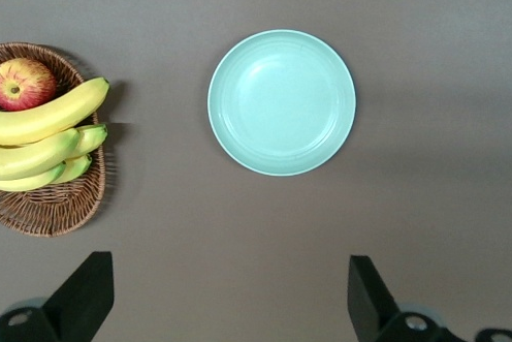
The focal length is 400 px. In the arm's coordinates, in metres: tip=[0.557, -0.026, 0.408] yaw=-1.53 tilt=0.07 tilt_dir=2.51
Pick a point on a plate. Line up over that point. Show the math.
Plate: pixel (282, 102)
Spot straight below the gripper: (263, 128)
Offset right in the picture ≈ 0.028 m
Offset up in the picture ≈ 0.037 m
Picture right, in the arm's axes = (cos(yaw), sin(yaw)) = (cos(-1.53), sin(-1.53)) = (0.041, -0.999)
Picture up, in the arm's axes = (-sin(yaw), cos(yaw)) = (0.999, 0.041)
Move = offset right × picture right + offset up × picture up = 0.028 × (0.041, -0.999) + 0.037 × (0.999, 0.041) = (0.038, -0.026) m
Target = tip + move = (0.557, -0.026) + (0.038, -0.026) = (0.595, -0.052) m
Distance to move = √(0.038² + (-0.026)²) = 0.046 m
Lined up already (within 0.02 m)? 0.046 ≥ 0.02, so no
